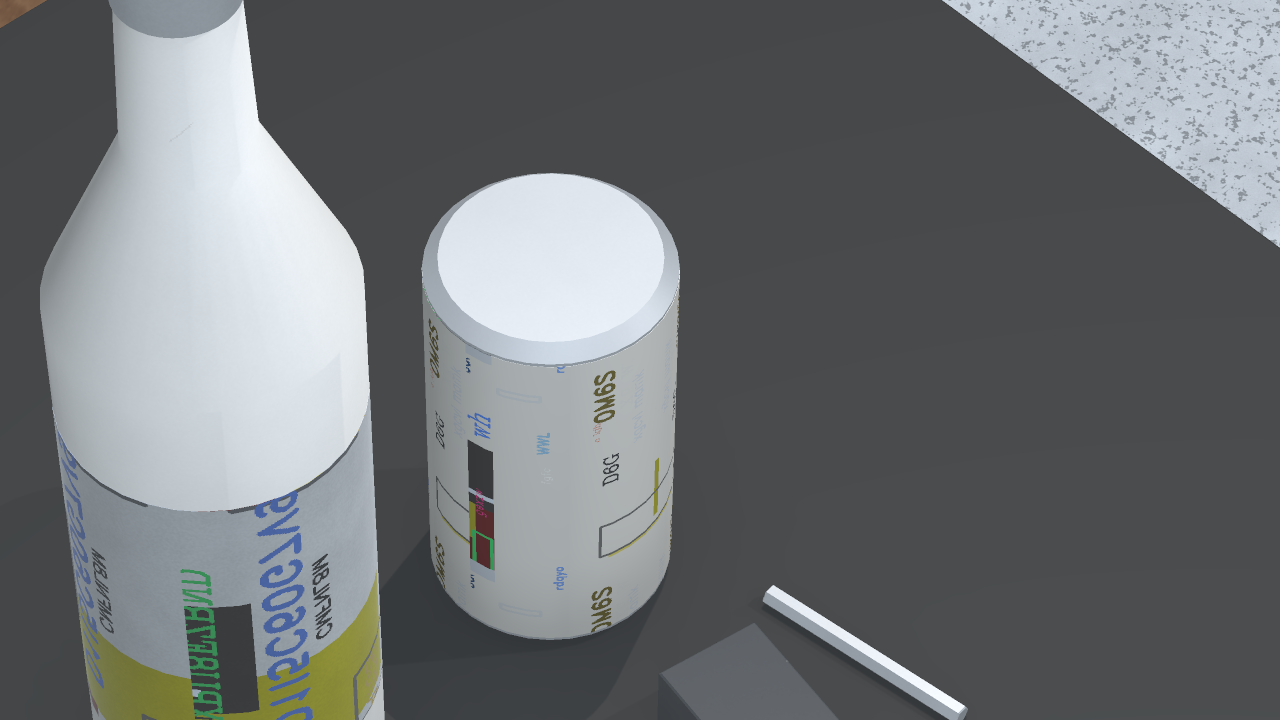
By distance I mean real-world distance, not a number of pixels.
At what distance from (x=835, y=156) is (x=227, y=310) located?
1.178 feet

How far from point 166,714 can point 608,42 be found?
1.080ft

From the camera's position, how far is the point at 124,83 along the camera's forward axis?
0.993 metres

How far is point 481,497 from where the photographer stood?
3.876 ft

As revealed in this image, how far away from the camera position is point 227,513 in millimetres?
1061

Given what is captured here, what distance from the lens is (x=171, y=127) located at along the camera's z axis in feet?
3.261

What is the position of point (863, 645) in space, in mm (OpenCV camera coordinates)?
(60, 77, 1218)

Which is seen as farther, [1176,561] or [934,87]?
[934,87]

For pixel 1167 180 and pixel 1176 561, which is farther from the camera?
pixel 1167 180

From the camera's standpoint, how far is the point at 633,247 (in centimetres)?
115.4

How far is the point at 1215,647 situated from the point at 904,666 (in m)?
0.085

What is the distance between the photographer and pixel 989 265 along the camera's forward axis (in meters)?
1.317

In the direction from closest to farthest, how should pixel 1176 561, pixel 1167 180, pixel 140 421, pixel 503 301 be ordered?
pixel 140 421, pixel 503 301, pixel 1176 561, pixel 1167 180

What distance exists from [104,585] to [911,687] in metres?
0.234

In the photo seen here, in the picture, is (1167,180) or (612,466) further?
(1167,180)

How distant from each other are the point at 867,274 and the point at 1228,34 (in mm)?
1347

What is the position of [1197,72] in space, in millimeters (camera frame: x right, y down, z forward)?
(321, -166, 2601)

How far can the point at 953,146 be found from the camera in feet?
4.422

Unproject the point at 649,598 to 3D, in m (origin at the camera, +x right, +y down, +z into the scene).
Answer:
(0.003, 0.065, 1.229)

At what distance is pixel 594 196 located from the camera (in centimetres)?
116.6

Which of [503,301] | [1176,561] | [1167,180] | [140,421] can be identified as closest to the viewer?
[140,421]

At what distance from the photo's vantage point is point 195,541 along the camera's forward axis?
1.068 metres

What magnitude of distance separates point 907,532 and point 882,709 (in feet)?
0.202
